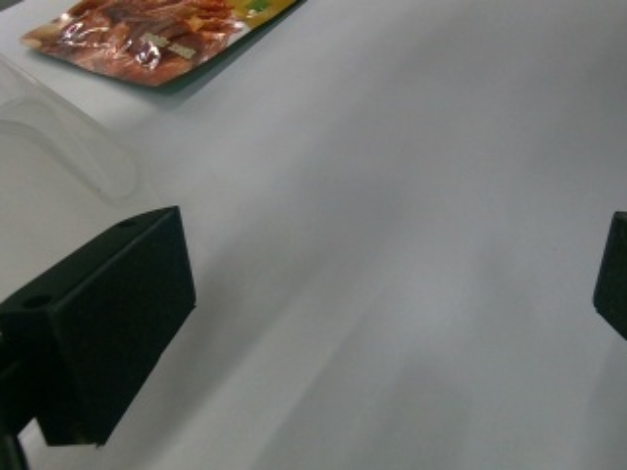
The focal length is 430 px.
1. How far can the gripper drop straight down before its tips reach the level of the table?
~4.6 centimeters.
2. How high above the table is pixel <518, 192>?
~0.0 centimeters.
